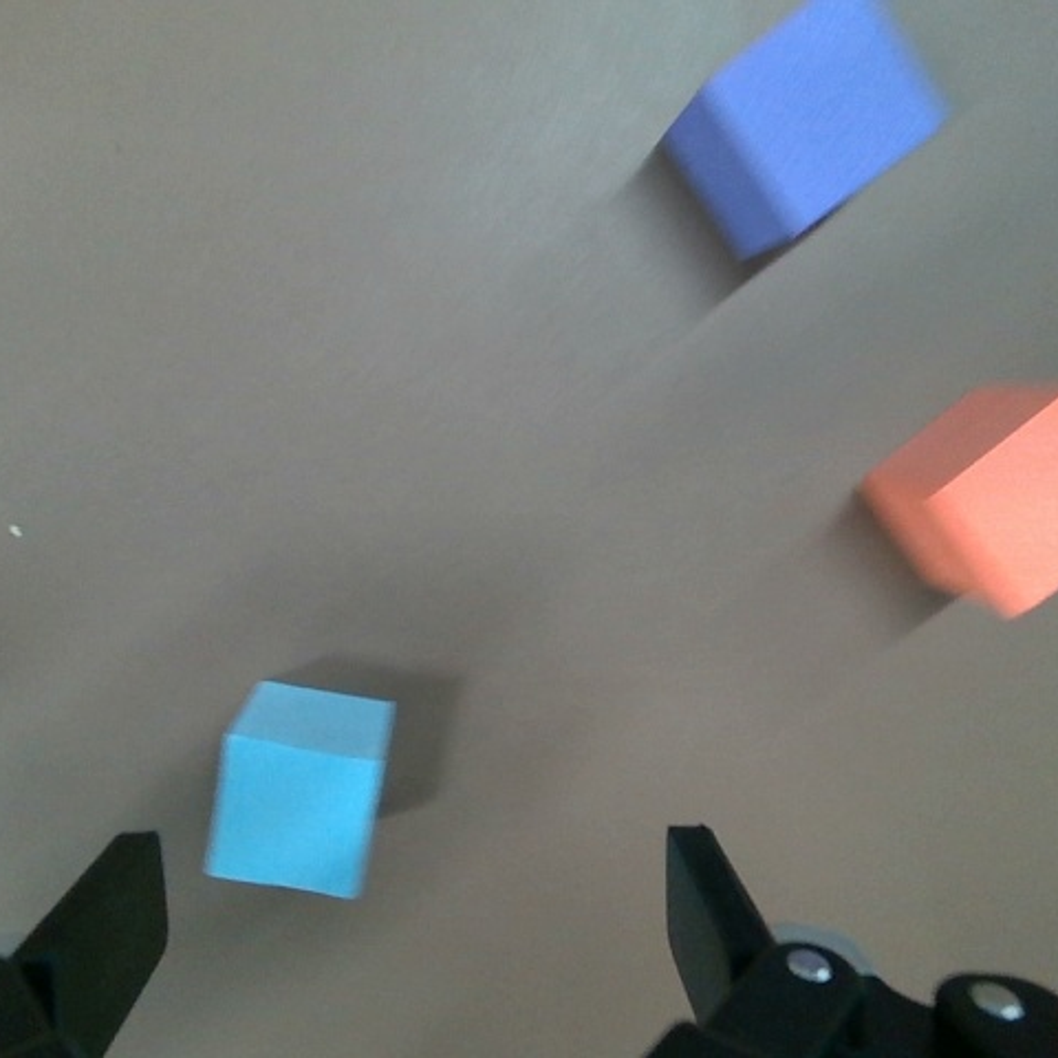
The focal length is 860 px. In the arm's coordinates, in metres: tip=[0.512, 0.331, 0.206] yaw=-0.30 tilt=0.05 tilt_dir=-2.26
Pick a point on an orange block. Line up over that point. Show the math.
Orange block: at (1019, 486)
Going straight down, the gripper lands at: (452, 593)
Gap right in the picture ≈ 0.208 m
Gap up in the picture ≈ 0.051 m
Picture right, in the arm's axes = (cos(yaw), sin(yaw)) = (cos(-0.30), sin(-0.30)) = (0.955, -0.296)
Picture up, in the arm's axes = (-sin(yaw), cos(yaw)) = (0.296, 0.955)
Move = gap right × picture right + gap up × picture up = 0.208 × (0.955, -0.296) + 0.051 × (0.296, 0.955) = (0.214, -0.013) m
Goal = tip + move = (0.512, 0.331) + (0.214, -0.013) = (0.726, 0.318) m
Length of the move = √(0.214² + (-0.013)²) = 0.214 m
Already lined up (within 0.02 m)? 0.214 ≥ 0.02, so no
